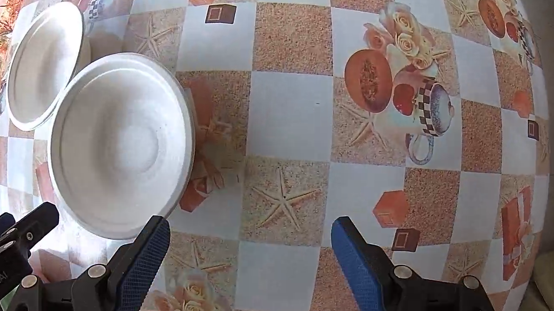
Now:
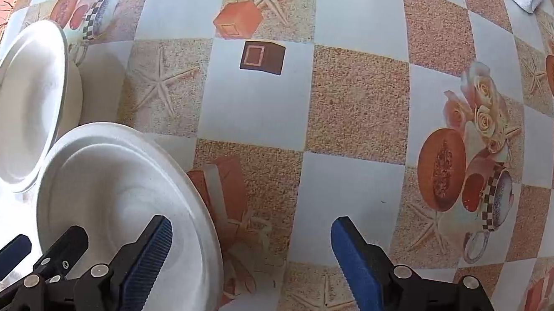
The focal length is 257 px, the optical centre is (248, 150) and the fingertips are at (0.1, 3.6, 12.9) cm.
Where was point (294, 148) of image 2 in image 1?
[244, 69]
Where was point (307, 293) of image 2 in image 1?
[266, 186]
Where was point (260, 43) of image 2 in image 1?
[219, 5]
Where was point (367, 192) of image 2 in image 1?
[304, 97]
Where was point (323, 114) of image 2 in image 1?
[264, 45]
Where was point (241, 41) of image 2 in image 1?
[206, 6]
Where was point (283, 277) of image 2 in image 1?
[244, 171]
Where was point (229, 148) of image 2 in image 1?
[199, 74]
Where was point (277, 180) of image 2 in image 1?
[233, 93]
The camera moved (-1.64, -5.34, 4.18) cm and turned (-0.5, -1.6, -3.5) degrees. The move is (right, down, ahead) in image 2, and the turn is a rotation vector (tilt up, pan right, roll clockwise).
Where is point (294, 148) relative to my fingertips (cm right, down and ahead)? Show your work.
Match in image 1: (244, 69)
Lens distortion: small
Without the rotation = (244, 69) rotated by (0.5, 1.6, 3.5) degrees = (256, 67)
Shift in y = 67 - 148 = -81 px
Pixels from centre = 67 - 150 = -83 px
Depth = (focal length * move down - pixels from centre * move ahead) / shift = (257 * (-5.34) - (-83) * 4.18) / (-81) = (-1372.38 - (-346.94)) / (-81) = -1025.44 / (-81) = 12.7 cm
Right of the camera = (x - centre x) * depth / focal length = (294 - 248) * 12.7 / 257 = 2.3 cm
Down from the camera = (y - centre y) * depth / focal length = (148 - 150) * 12.7 / 257 = -0.1 cm
From the fingertips = (right, down, depth) - fingertips = (2.3, -0.1, 12.7) - (0.1, 3.6, 12.9) = (2.2, -3.7, -0.2) cm
Between the fingers? no
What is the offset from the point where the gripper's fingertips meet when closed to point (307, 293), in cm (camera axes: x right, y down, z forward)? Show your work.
Match in image 1: (266, 186)
Lens distortion: too large to triangulate
Depth by eye: about 11.7 cm
Right of the camera: about 3.1 cm
Down from the camera: about 7.5 cm
From the fingertips = (right, down, depth) - fingertips = (3.1, 7.5, 11.7) - (0.1, 3.6, 12.9) = (3.0, 3.9, -1.2) cm
Between the fingers? no
